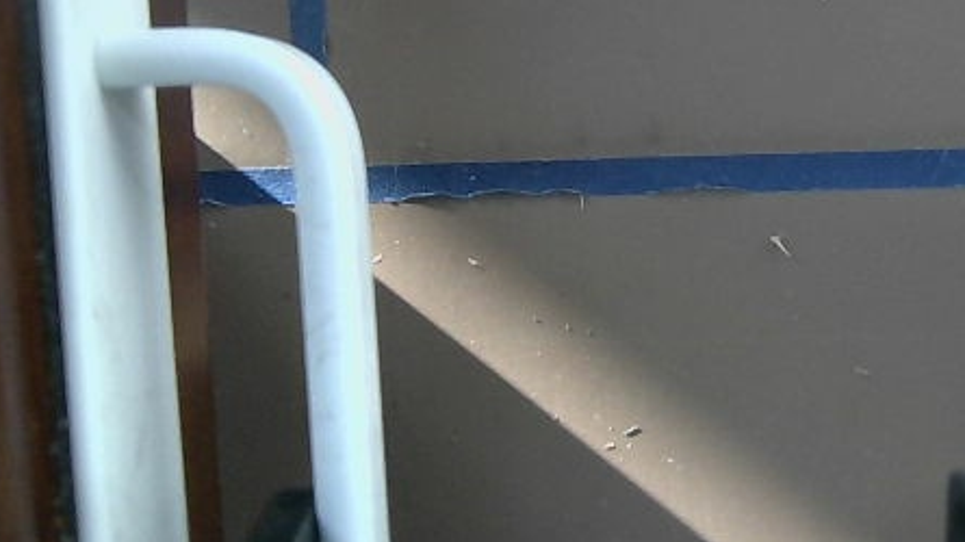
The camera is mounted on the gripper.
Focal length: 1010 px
[INFO] Vertical direction from the gripper axis to the handle in wrist view: up
[INFO] range to the handle (metres): 0.122
[INFO] the handle left or right of hand: left
